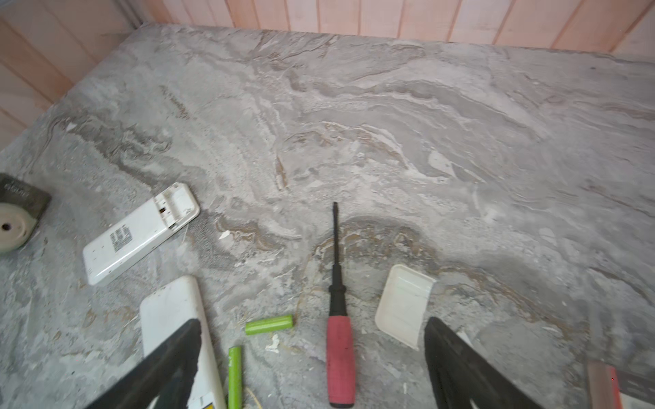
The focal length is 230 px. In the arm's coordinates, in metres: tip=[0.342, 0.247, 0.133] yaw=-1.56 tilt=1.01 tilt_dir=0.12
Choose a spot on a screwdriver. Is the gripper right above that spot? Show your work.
Screwdriver: pixel (339, 330)
Going straight down, the gripper lands at: (331, 336)
Gap right in the picture ≈ 0.008 m
Gap up in the picture ≈ 0.004 m
Picture right, in the arm's axes = (cos(yaw), sin(yaw)) = (cos(-1.56), sin(-1.56)) = (0.011, -1.000)
Picture up, in the arm's axes = (-sin(yaw), cos(yaw)) = (1.000, 0.011)
Move = gap right × picture right + gap up × picture up = 0.008 × (0.011, -1.000) + 0.004 × (1.000, 0.011) = (0.004, -0.008) m
Target = tip + move = (0.342, 0.247) + (0.004, -0.008) = (0.346, 0.239) m
Length of the move = √(0.004² + (-0.008)²) = 0.009 m
Lined up (within 0.02 m)? 0.009 < 0.02, so yes
